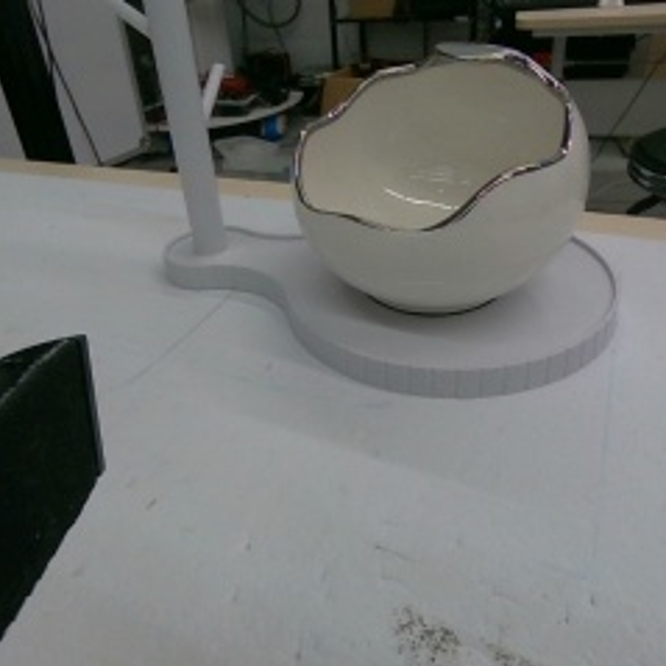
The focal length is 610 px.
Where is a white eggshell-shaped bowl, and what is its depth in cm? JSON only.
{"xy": [441, 196], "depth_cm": 31.4}
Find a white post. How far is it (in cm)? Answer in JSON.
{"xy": [188, 126], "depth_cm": 32.2}
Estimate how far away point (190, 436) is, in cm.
25.0
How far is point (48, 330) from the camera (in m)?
0.330
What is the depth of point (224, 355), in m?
0.296
